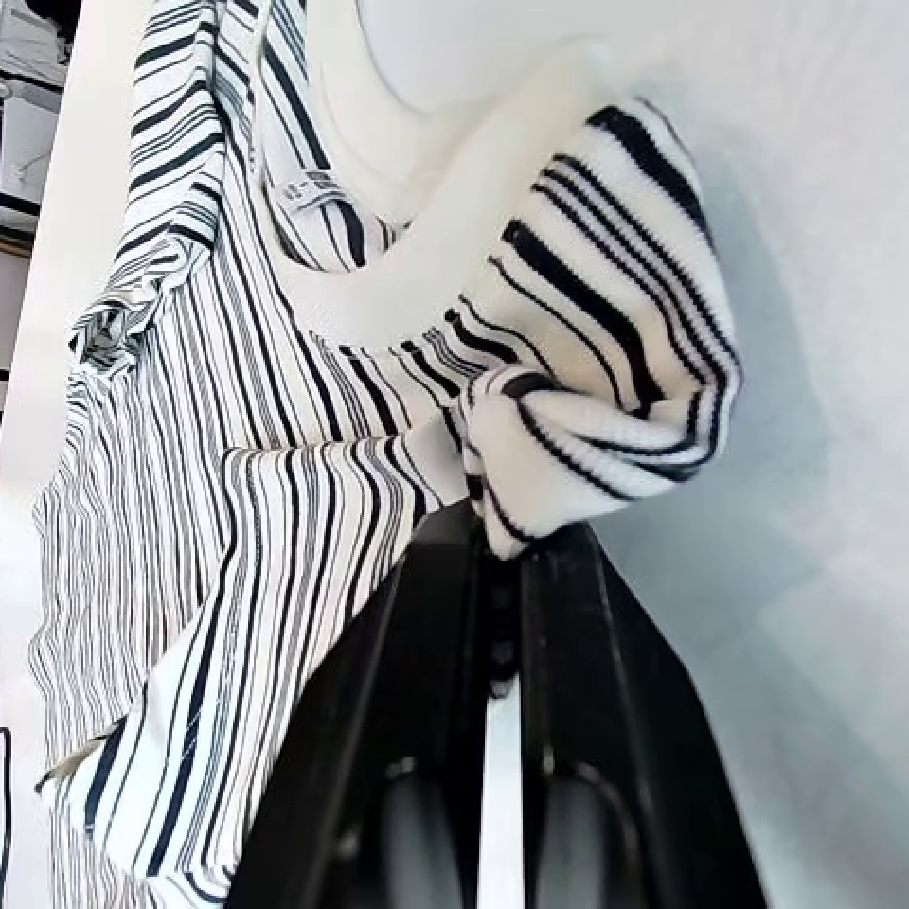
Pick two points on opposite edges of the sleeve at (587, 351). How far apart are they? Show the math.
Actual span ≈ 4.8 cm
Opposite edges: (545, 171), (624, 507)
Span in the image = √((624 - 545)² + (507 - 171)²) = 345 px
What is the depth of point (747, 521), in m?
0.076
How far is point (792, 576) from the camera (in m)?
0.075
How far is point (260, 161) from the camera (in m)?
0.188
